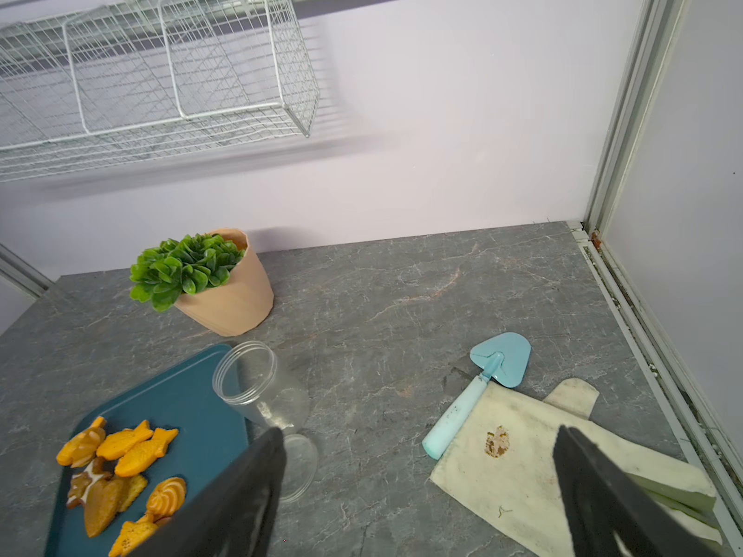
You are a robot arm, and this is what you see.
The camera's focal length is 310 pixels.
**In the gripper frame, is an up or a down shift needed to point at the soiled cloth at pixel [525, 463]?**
down

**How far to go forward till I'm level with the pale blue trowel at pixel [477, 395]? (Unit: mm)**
222 mm

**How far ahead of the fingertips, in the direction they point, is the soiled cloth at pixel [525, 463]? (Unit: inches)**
6.3 in

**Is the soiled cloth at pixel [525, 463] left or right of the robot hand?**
right

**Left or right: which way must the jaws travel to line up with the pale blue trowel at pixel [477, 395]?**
right

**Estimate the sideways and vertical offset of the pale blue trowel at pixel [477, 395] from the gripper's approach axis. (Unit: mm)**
right: 71 mm, down: 215 mm

